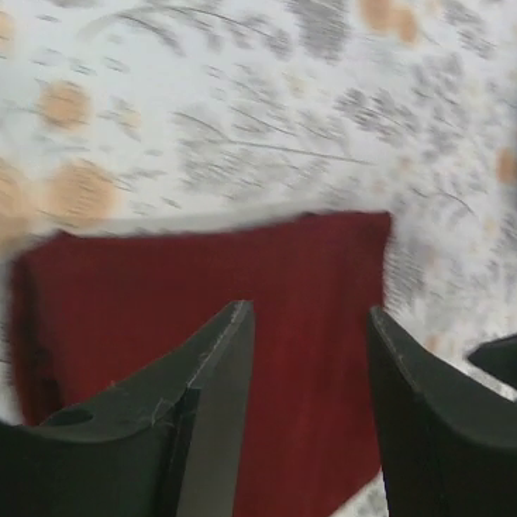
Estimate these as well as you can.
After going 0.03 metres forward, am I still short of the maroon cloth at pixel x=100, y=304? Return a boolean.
true

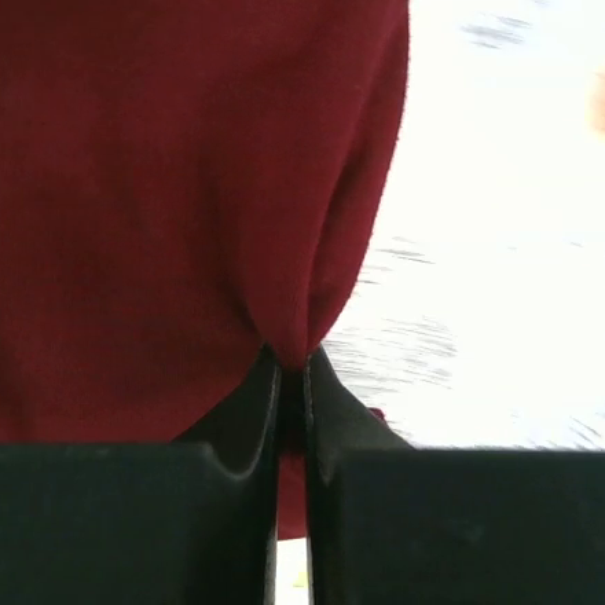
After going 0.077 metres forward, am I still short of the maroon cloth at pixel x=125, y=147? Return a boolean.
false

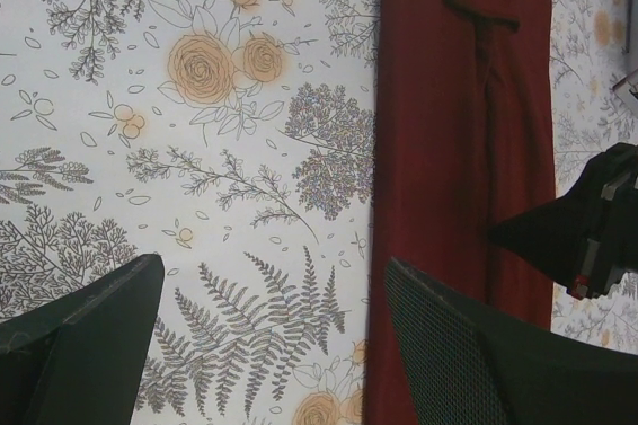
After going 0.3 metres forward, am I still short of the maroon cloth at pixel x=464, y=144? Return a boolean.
false

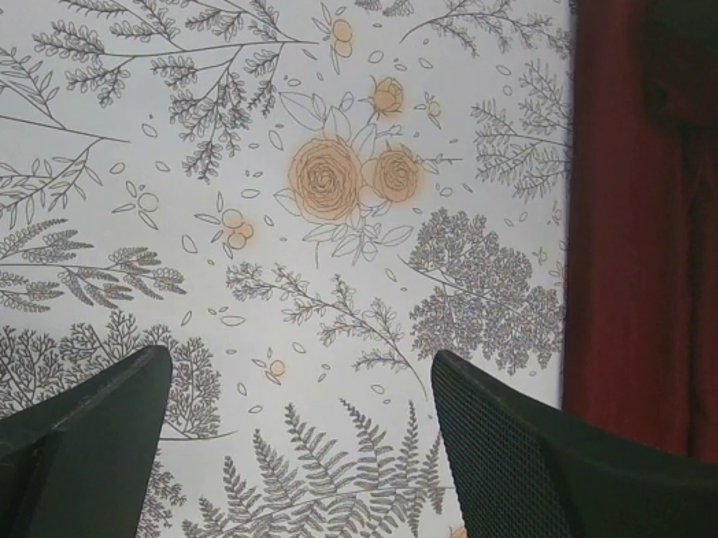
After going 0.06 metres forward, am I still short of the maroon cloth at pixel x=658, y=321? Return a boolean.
true

